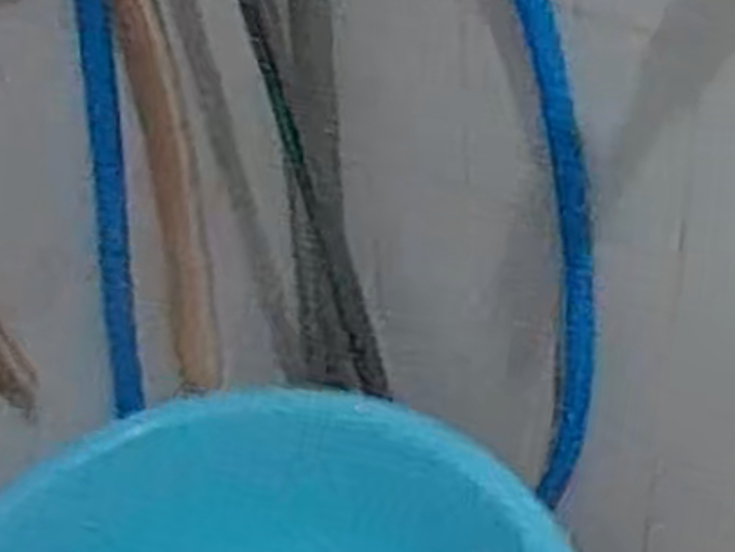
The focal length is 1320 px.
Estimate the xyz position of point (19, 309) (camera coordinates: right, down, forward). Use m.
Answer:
(-0.209, 0.020, 0.798)

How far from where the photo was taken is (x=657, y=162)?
2.417ft

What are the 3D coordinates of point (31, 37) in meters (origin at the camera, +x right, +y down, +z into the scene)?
(-0.179, -0.128, 0.705)

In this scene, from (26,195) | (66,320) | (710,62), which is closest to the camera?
(710,62)

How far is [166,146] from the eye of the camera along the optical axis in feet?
2.604

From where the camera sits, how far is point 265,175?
2.812ft

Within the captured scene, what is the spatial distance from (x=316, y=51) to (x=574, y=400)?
290 millimetres

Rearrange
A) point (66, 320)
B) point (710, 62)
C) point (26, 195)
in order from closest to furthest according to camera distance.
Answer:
point (710, 62) < point (26, 195) < point (66, 320)

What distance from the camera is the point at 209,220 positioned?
32.53 inches

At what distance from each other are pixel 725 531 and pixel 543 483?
0.422 feet

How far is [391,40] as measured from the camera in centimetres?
81.9

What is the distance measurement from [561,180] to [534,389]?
0.707ft

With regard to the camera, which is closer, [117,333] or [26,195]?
[26,195]

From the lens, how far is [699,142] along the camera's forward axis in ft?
2.343

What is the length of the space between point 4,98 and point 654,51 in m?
0.345

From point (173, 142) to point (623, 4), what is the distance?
0.917 ft

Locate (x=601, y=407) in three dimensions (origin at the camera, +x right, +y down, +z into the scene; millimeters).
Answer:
(156, 87, 882)

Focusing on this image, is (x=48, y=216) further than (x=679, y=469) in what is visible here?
No

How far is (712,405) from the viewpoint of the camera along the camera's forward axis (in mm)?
831

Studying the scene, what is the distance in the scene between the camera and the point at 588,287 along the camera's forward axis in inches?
32.58

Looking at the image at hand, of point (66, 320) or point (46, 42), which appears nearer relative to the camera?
point (46, 42)

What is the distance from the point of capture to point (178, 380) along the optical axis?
2.858 ft

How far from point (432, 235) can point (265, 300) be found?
12.0cm
